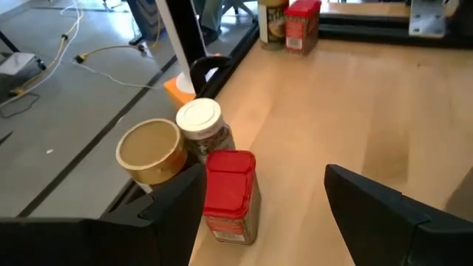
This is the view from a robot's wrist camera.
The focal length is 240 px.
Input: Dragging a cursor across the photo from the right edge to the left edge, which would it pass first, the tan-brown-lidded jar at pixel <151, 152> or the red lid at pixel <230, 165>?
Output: The red lid.
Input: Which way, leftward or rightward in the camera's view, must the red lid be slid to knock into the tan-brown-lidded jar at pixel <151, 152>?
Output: Leftward.
